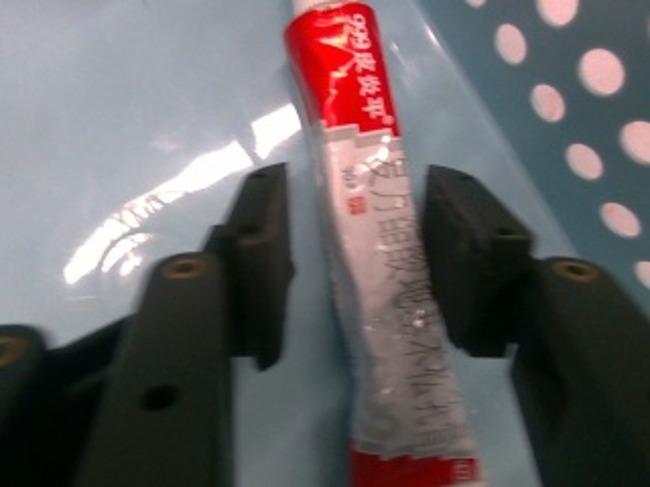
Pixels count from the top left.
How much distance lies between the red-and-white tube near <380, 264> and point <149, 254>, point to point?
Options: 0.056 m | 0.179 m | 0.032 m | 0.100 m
0.056 m
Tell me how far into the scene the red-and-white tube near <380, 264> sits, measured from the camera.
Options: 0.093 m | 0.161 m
0.093 m
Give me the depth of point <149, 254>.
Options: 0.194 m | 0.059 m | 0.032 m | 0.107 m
0.107 m
